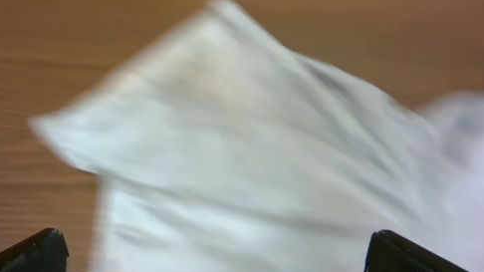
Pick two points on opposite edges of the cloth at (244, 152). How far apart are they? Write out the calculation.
True size ≈ 36.5 cm
Endpoints: (56, 152), (434, 152)
Apparent size = 434 - 56 = 378 px
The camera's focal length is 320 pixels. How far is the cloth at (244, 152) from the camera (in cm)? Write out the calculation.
Distance from the camera = focal length · true size / apparent size = 320 · 36.5 / 378 = 30.9 cm
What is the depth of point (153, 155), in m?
0.318
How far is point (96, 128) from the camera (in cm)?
33.8
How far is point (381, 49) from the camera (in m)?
0.344
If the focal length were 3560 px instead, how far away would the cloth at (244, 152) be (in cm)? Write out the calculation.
Distance from the camera = focal length · true size / apparent size = 3560 · 36.5 / 378 = 343.8 cm
